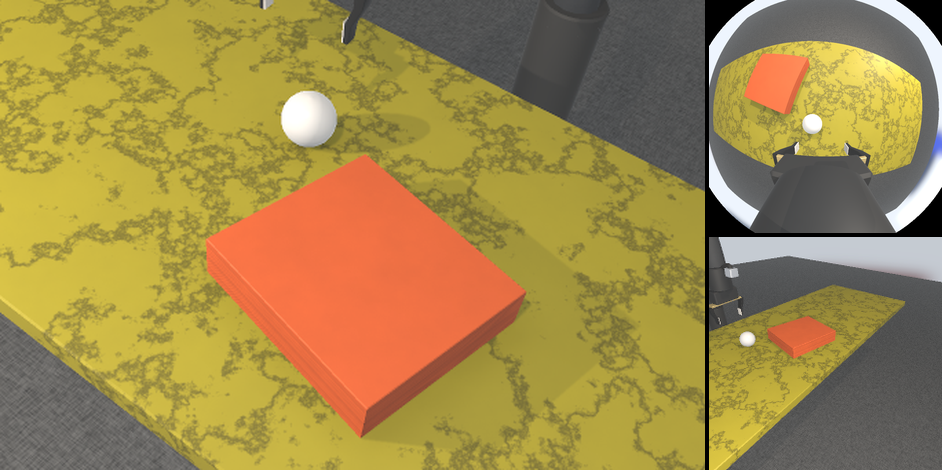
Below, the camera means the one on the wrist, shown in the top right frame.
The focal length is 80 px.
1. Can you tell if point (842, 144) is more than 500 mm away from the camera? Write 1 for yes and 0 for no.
0
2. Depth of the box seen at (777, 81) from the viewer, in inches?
Seen from the camera, the box seen at (777, 81) lies at a depth of 8.3 in.
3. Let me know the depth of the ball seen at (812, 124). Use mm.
Relative to the camera, the ball seen at (812, 124) sits at a depth of 210 mm.
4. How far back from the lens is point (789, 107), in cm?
In this image, the depth of point (789, 107) is roughly 24.1 cm.
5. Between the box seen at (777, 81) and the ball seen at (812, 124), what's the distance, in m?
The Euclidean distance from the box seen at (777, 81) to the ball seen at (812, 124) measures 0.170 m.
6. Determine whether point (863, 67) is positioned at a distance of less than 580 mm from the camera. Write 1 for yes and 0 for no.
1
